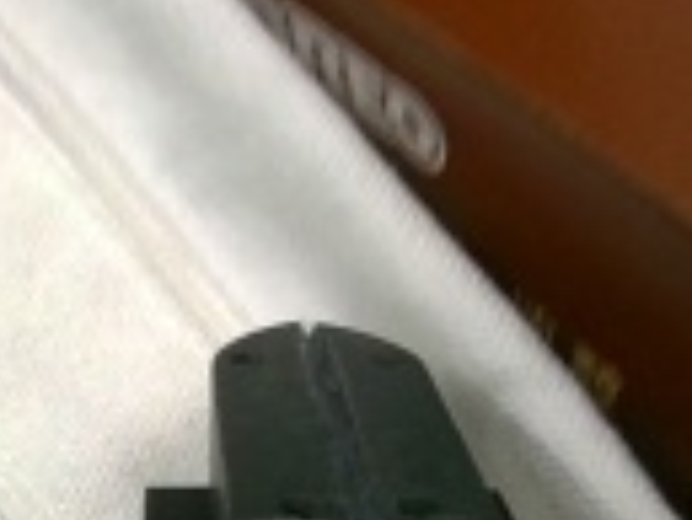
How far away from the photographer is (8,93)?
0.525 feet

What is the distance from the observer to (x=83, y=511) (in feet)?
0.342

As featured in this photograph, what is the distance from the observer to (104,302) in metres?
0.127

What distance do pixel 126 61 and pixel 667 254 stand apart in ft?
0.252

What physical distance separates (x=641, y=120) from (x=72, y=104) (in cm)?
7.7

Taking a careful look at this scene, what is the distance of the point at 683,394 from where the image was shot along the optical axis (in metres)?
0.095

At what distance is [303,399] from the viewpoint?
0.091 m

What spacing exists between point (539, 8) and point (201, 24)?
0.045 meters

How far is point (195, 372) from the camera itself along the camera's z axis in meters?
0.116

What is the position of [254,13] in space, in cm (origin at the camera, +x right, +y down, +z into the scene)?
(-1.2, -3.0, 14.7)

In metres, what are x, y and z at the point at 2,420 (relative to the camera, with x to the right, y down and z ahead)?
(-0.035, 0.016, 0.115)

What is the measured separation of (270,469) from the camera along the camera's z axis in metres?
0.082

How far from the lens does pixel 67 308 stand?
12.8cm

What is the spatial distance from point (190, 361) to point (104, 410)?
10 mm

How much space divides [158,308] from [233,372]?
0.033 metres

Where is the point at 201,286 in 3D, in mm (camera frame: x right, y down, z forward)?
(-16, 3, 124)

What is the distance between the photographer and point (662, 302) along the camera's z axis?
113 mm

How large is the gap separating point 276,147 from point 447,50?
0.020 metres
